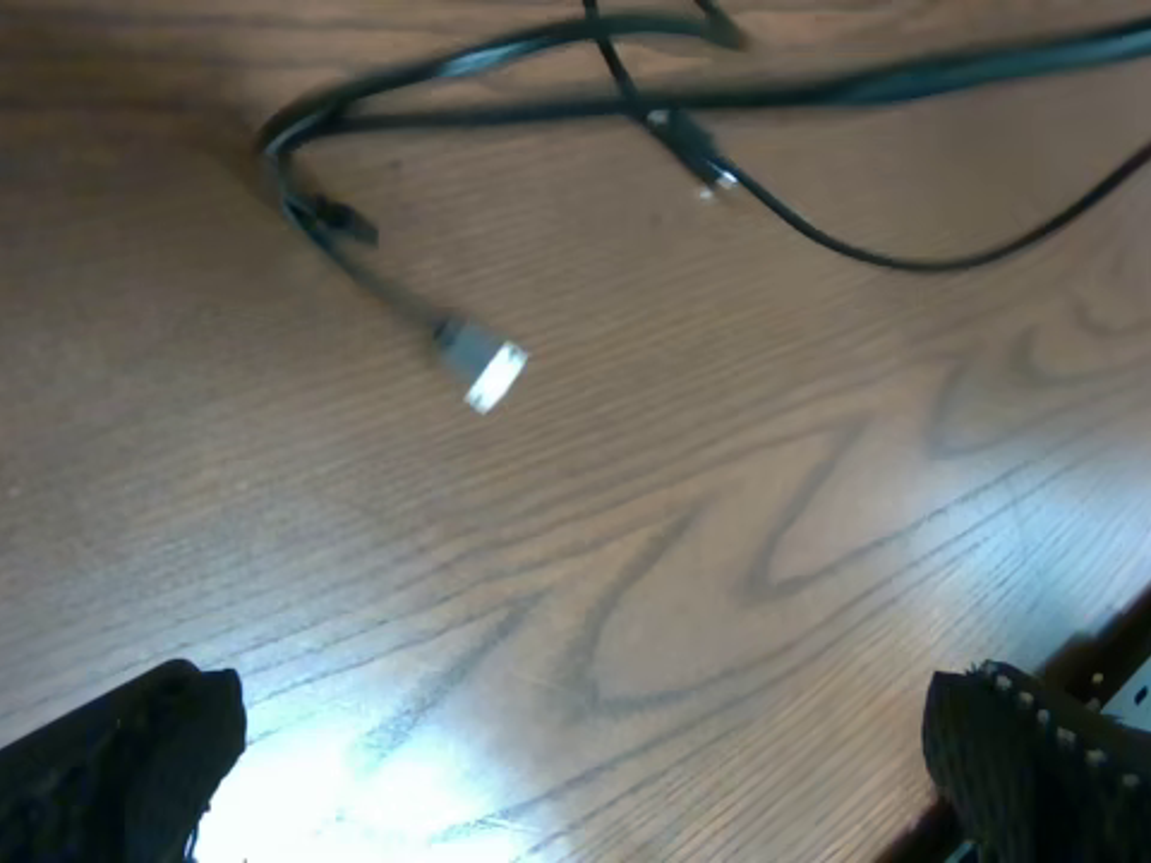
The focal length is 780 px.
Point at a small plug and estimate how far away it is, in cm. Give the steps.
Location: (485, 360)
Edges: (443, 324), (507, 388)
Size in the image = sqrt((507 - 443)^2 + (388 - 324)^2) = 91 px
Physical size: about 3.3 cm
Distance from the camera = focal length * physical size / size in the image = 780 * 3.3 / 91 = 28.3 cm
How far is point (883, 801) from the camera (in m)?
0.38
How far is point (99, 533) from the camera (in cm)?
22.5
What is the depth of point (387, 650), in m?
0.26
